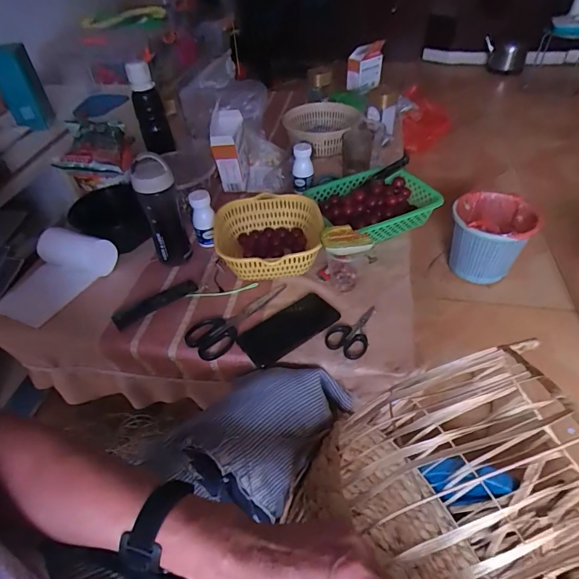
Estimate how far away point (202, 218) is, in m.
0.773
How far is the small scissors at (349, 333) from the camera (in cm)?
64.8
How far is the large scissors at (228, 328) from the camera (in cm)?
67.7
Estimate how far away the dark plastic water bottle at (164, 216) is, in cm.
73.2
